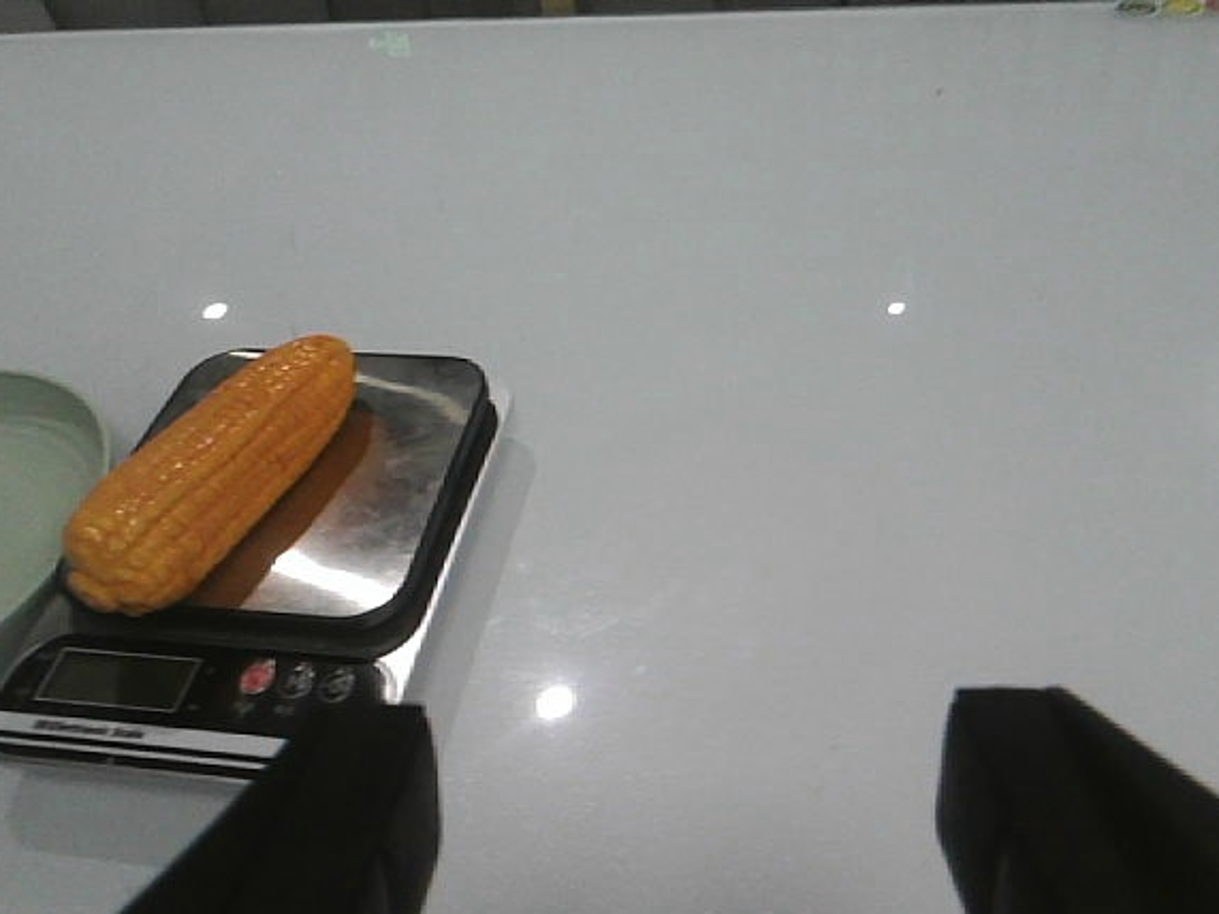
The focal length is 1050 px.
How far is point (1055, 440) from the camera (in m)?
0.437
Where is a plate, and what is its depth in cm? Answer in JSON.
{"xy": [45, 438], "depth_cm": 48.7}
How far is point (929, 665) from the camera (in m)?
0.368
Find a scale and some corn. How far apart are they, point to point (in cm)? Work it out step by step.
Scale: at (312, 620), depth ≈ 36.3 cm
Corn: at (161, 522), depth ≈ 35.0 cm
Difference across the image ≈ 5.7 cm
Depth difference = 36.3 − 35.0 = 1.3 cm
Total distance = √(difference across the image² + depth difference²) = √(5.7² + 1.3²) = 5.8 cm
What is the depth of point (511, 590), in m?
0.407
